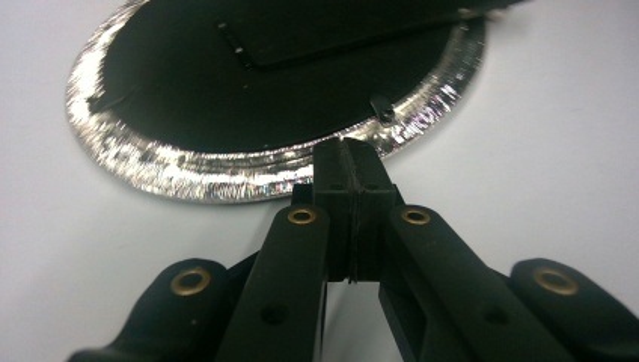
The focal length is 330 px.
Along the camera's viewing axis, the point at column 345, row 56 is 124 mm out.
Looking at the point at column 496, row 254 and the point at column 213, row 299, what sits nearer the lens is the point at column 213, row 299.
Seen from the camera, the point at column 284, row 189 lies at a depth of 99 mm.
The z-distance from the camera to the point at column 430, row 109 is 112 mm.
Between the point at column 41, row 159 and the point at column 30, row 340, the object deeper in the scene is the point at column 41, row 159.
